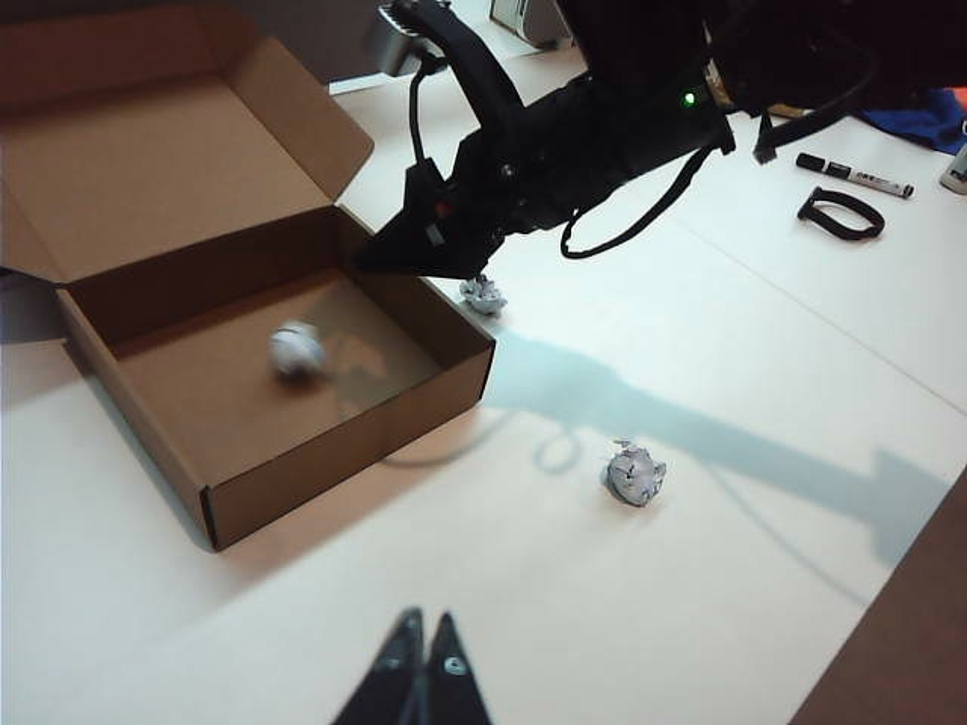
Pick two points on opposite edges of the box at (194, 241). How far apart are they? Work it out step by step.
Physical size ≈ 25.6 cm
Endpoints: (67, 320), (366, 137)
Size in pixels = √((366 - 67)² + (320 - 137)²) = 351 px
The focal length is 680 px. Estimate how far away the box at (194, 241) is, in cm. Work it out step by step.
Depth = focal length × physical size / size in pixels = 680 × 25.6 / 351 = 49.6 cm
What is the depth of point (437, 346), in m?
0.518
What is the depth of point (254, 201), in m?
0.528
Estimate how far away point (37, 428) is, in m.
0.431
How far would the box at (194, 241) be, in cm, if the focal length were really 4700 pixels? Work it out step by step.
Depth = focal length × physical size / size in pixels = 4700 × 25.6 / 351 = 342.8 cm
